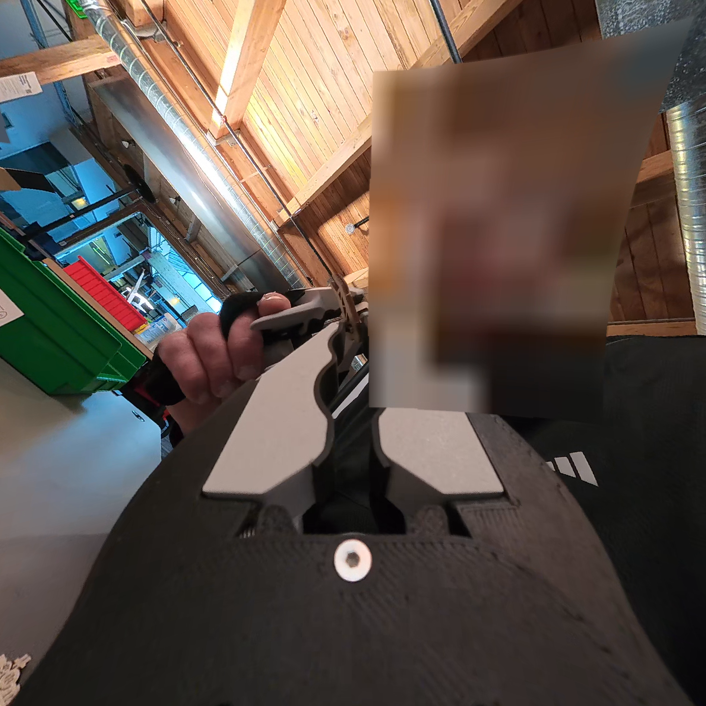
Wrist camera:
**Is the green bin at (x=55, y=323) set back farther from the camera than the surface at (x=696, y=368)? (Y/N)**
Y

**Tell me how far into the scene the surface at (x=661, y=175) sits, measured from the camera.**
162 cm

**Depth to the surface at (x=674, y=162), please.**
127 cm

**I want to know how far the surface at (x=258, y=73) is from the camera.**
314 cm

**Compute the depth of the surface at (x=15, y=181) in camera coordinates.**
258 cm

